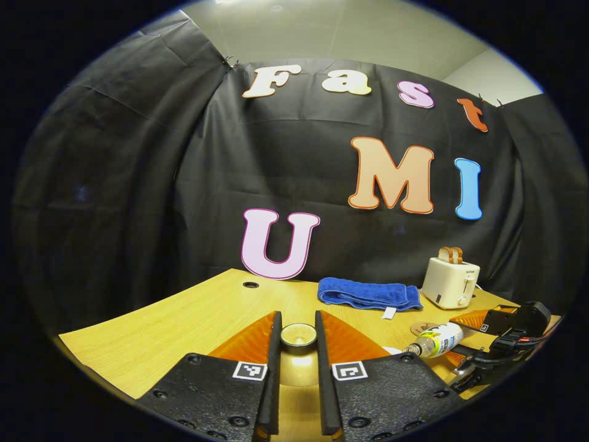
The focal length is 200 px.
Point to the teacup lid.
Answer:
(298, 335)

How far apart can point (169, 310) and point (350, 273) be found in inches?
27.09

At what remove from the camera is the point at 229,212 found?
2.809ft

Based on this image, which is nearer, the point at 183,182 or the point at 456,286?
the point at 456,286

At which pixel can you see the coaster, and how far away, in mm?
(422, 326), 361 mm

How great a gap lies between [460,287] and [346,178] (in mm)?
652

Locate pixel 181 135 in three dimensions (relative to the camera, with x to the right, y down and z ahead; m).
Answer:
(-0.528, -0.456, 0.728)

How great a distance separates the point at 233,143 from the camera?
2.913ft

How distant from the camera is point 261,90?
911mm

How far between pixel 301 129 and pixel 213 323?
0.91 metres

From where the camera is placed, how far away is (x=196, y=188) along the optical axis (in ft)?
2.59

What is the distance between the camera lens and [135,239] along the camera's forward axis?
53.5 cm

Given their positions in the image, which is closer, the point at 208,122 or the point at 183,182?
the point at 183,182

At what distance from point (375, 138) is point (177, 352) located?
1.02 metres

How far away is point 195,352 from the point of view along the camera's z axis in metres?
0.22

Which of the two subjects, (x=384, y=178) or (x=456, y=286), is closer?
(x=456, y=286)

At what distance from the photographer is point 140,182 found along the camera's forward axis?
1.844ft

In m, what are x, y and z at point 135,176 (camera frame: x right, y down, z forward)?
(-0.598, -0.192, 0.539)

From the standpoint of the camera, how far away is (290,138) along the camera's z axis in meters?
0.85
